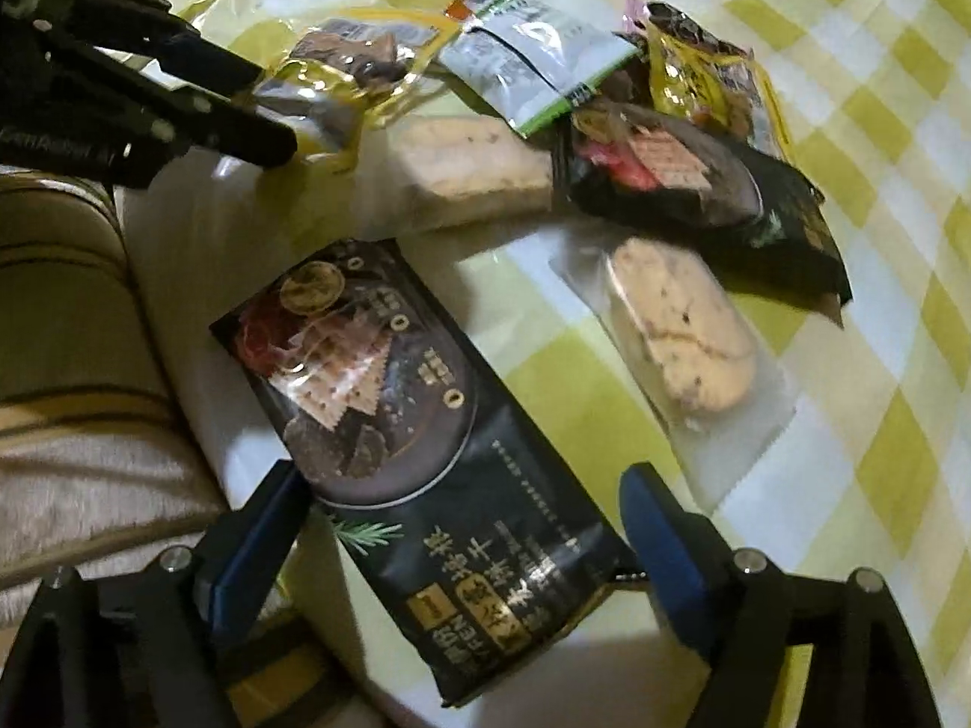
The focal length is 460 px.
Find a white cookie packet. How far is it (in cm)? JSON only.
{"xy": [721, 396], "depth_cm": 10.7}
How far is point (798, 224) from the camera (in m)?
0.120
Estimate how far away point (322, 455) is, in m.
0.101
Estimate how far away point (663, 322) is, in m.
0.113
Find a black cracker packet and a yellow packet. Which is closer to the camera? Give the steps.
Black cracker packet: at (455, 507), depth ≈ 9.7 cm
Yellow packet: at (351, 65), depth ≈ 15.7 cm
Compare the depths: 9.7 < 15.7
Closer to the camera: black cracker packet
